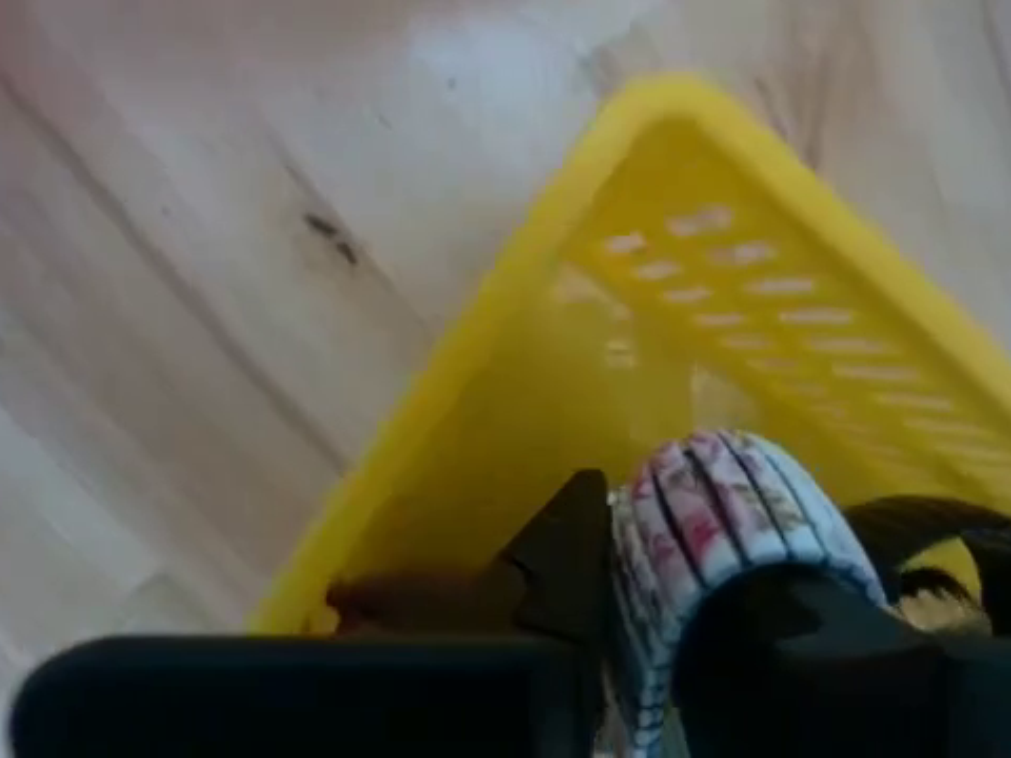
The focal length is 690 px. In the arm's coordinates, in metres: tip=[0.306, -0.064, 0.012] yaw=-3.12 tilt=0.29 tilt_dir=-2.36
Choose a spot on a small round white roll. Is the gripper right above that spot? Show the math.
Small round white roll: at (725, 512)
Going straight down, the gripper lands at: (590, 458)
Gap right in the picture: about 0.000 m
Gap up in the picture: about 0.010 m, ignoring height (the point only appears below the landing spot because of the viewpoint)
Picture right, in the arm's axes = (cos(yaw), sin(yaw)) = (cos(-3.12), sin(-3.12)) = (-1.000, -0.022)
Picture up, in the arm's axes = (-sin(yaw), cos(yaw)) = (0.022, -1.000)
Move = gap right * picture right + gap up * picture up = 0.000 * (-1.000, -0.022) + 0.010 * (0.022, -1.000) = (0.000, -0.010) m
Goal = tip + move = (0.306, -0.064) + (0.000, -0.010) = (0.306, -0.074) m
Distance to move = sqrt(0.000^2 + (-0.010)^2) = 0.010 m
Lined up (within 0.02 m)? 0.010 < 0.02, so yes
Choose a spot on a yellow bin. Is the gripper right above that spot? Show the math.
Yellow bin: at (774, 316)
Going straight down, the gripper lands at: (590, 458)
Gap right in the picture: about 0.023 m
Gap up in the picture: about 0.030 m
Picture right, in the arm's axes = (cos(yaw), sin(yaw)) = (cos(-3.12), sin(-3.12)) = (-1.000, -0.022)
Picture up, in the arm's axes = (-sin(yaw), cos(yaw)) = (0.022, -1.000)
Move = gap right * picture right + gap up * picture up = 0.023 * (-1.000, -0.022) + 0.030 * (0.022, -1.000) = (-0.022, -0.031) m
Goal = tip + move = (0.306, -0.064) + (-0.022, -0.031) = (0.284, -0.095) m
Distance to move = sqrt((-0.022)^2 + (-0.031)^2) = 0.038 m
Lined up (within 0.02 m)? 0.038 >= 0.02, so no
